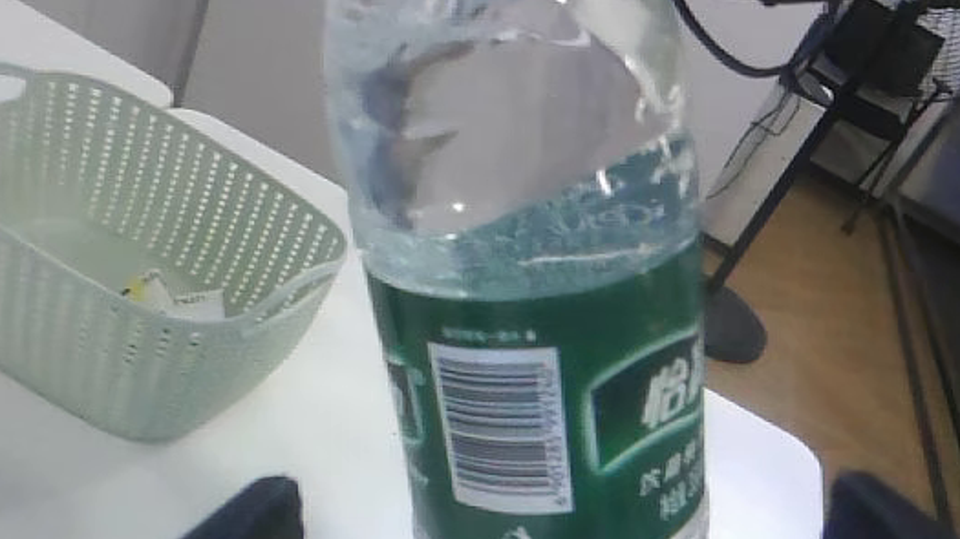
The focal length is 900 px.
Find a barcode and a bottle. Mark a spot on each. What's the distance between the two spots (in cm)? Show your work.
Barcode: at (500, 395), depth: about 16.1 cm
Bottle: at (507, 101), depth: about 15.0 cm
Offset across the image: about 5.0 cm
Depth offset = 16.1 - 15.0 = 1.1 cm
Total distance = sqrt(offset across the image^2 + depth offset^2) = sqrt(5.0^2 + 1.1^2) = 5.1 cm
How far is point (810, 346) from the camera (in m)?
2.613
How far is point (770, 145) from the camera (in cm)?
261.9
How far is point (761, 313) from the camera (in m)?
2.647
